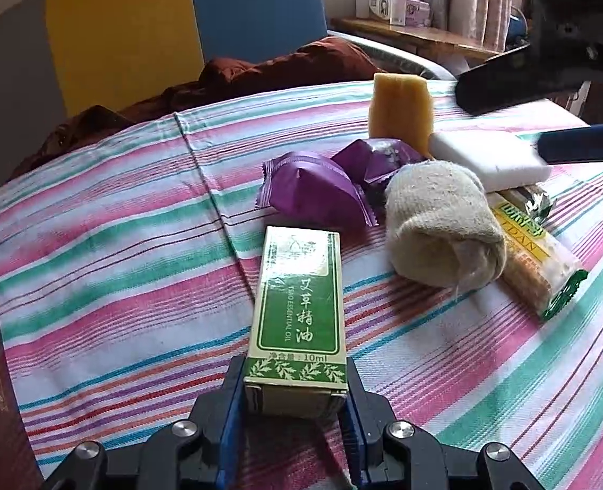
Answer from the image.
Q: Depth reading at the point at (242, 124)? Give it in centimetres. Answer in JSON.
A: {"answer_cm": 29.6}
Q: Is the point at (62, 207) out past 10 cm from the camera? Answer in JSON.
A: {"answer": true}
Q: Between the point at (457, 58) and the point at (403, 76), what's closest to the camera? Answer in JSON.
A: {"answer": "point at (403, 76)"}
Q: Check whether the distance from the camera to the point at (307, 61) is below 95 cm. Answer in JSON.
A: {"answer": true}
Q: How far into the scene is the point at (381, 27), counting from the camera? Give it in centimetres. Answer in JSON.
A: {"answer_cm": 87.7}
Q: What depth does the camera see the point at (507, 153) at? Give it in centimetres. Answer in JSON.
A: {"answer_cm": 19.7}
